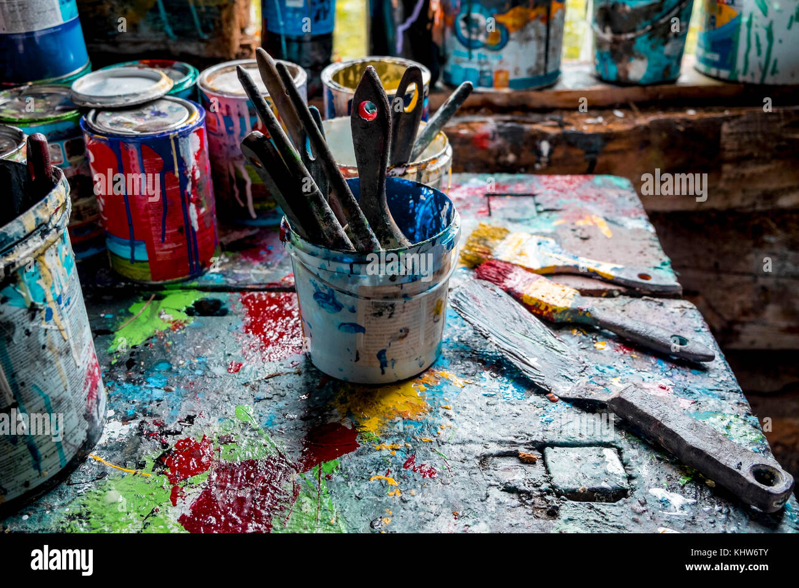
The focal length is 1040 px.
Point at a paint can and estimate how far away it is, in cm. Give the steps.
Location: (380, 291)
Edge pixels: (329, 374), (441, 192)
Size in pixels = √((441 - 329)² + (374 - 192)²) = 214 px
True size ≈ 14.9 cm
Distance = focal length · true size / size in pixels = 1040 · 14.9 / 214 = 72.4 cm
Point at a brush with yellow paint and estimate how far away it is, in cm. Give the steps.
Location: (585, 312)
Edge pixels: (477, 269), (712, 360)
Size in pixels = √((712 - 477)² + (360 - 269)²) = 252 px
True size ≈ 19.5 cm
Distance = focal length · true size / size in pixels = 1040 · 19.5 / 252 = 80.5 cm
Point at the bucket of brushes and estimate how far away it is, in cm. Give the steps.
Location: (356, 232)
Edge pixels: (268, 55), (404, 376)
Size in pixels = √((404 - 268)² + (376 - 55)²) = 349 px
True size ≈ 24.0 cm
Distance = focal length · true size / size in pixels = 1040 · 24.0 / 349 = 71.5 cm
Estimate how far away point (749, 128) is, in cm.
108.8
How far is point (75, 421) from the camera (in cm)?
67.6
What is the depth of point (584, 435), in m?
0.710
